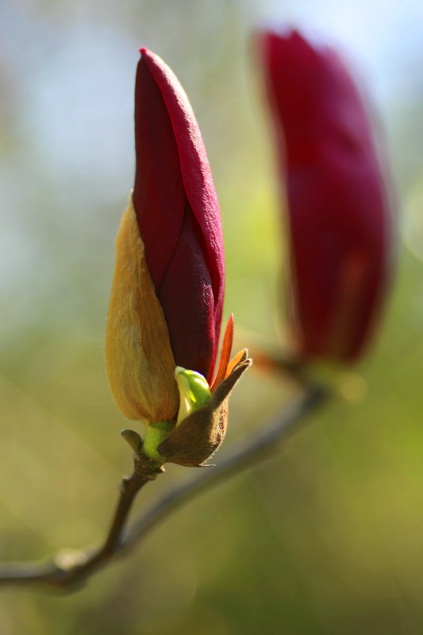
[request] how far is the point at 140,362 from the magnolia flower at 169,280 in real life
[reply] approximately 0.5in
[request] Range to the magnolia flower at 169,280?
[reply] approximately 5.7in
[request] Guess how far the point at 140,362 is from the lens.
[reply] approximately 5.8in
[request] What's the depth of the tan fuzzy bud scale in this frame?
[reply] approximately 5.8in
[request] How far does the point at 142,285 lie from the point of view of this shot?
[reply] approximately 5.7in
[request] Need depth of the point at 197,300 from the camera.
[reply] approximately 5.7in
